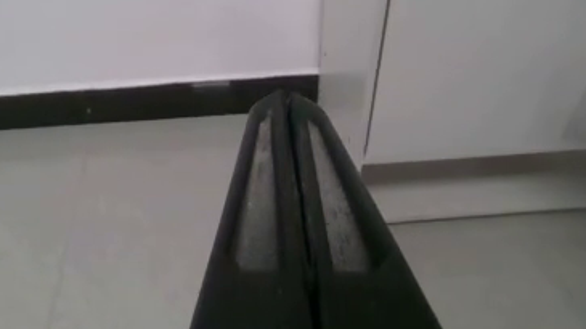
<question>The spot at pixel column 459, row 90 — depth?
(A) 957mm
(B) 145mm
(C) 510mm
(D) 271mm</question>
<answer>(C) 510mm</answer>
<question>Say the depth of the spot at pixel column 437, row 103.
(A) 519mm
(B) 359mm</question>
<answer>(A) 519mm</answer>
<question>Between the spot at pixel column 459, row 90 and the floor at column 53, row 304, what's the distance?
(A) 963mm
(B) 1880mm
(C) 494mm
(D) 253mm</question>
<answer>(C) 494mm</answer>
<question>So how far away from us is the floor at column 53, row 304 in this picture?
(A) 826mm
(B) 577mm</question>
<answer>(B) 577mm</answer>
